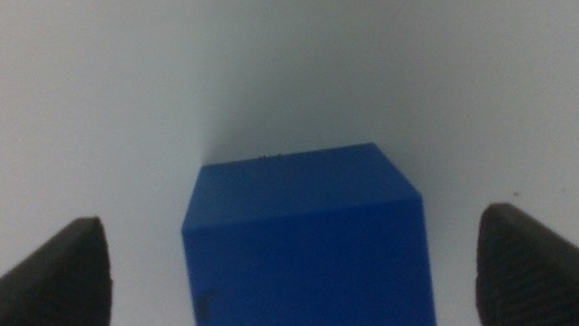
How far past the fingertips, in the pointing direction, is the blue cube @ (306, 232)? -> About 0.015 m
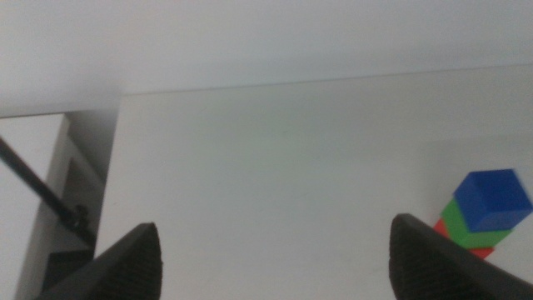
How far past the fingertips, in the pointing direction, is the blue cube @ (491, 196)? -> About 0.245 m
